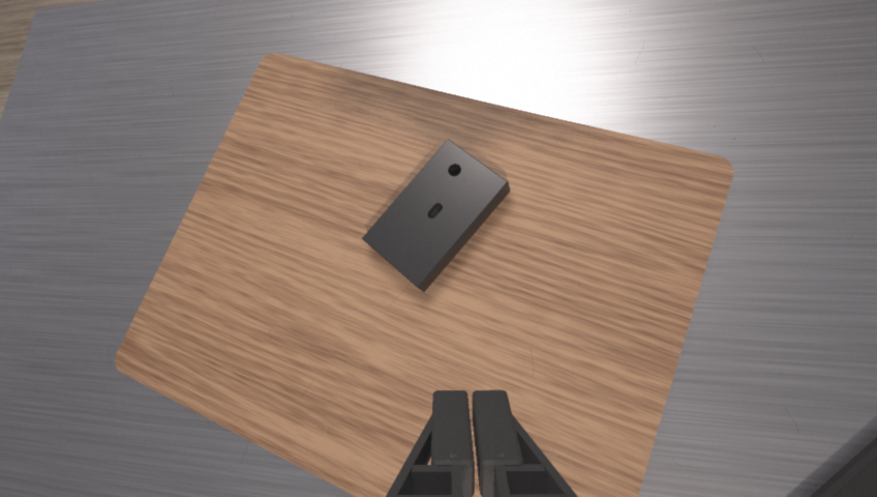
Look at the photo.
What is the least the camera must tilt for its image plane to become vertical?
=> 70°
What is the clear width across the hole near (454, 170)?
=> 7 millimeters
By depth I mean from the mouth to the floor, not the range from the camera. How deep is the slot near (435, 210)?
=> 4 millimeters
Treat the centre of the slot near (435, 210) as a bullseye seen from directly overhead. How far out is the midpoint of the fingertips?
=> 92 millimeters
